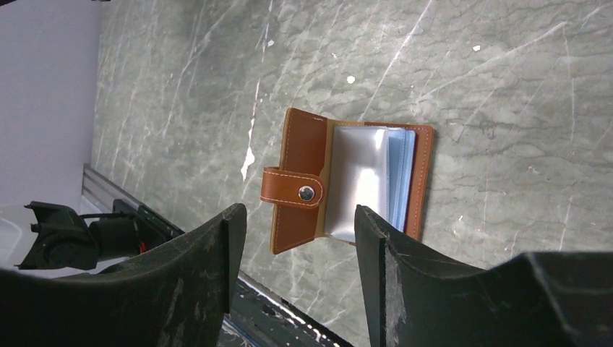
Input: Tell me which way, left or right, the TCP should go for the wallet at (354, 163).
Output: right
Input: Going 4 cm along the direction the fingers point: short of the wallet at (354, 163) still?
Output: yes
